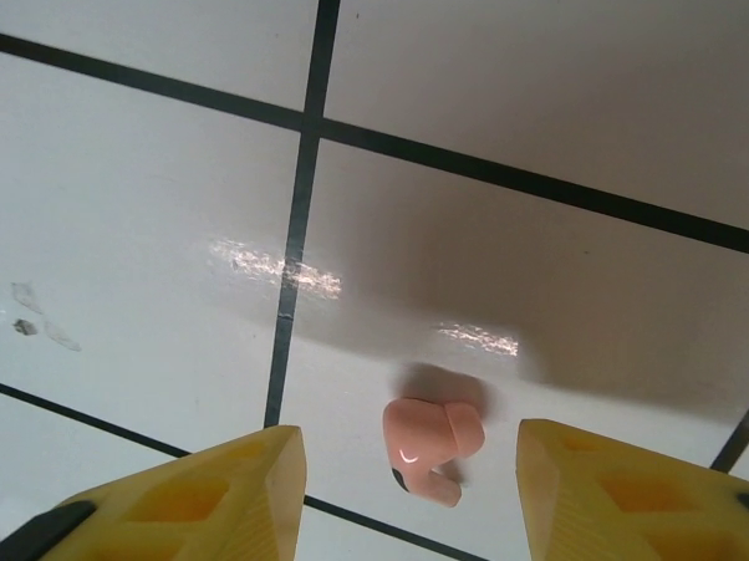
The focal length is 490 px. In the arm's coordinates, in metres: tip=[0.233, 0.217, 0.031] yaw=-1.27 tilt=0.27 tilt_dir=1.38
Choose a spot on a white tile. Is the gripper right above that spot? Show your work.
White tile: at (524, 76)
Spot straight below the gripper: (422, 408)
Error right in the image ≈ 0.018 m
Error up in the image ≈ 0.066 m
Image right, in the arm's axes = (cos(yaw), sin(yaw)) = (cos(-1.27), sin(-1.27)) = (0.296, -0.955)
Image up, in the arm's axes = (-sin(yaw), cos(yaw)) = (0.955, 0.296)
Move = error right × image right + error up × image up = 0.018 × (0.296, -0.955) + 0.066 × (0.955, 0.296) = (0.068, 0.002) m
New position = tip + move = (0.233, 0.217) + (0.068, 0.002) = (0.301, 0.219) m
Distance to move = √(0.068² + 0.002²) = 0.068 m
Lined up (within 0.02 m)? 0.068 ≥ 0.02, so no
